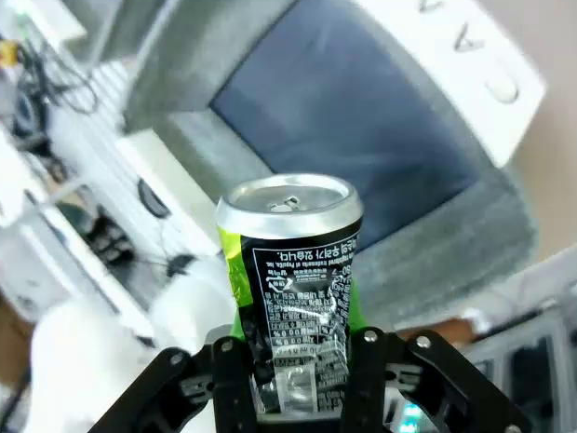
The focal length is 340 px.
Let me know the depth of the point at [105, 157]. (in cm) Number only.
68.1
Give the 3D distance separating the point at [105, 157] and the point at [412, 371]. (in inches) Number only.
29.9
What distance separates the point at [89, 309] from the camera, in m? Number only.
0.317
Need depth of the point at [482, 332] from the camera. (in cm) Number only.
129.3
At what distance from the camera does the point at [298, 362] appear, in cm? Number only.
11.0
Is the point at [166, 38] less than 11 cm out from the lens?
no
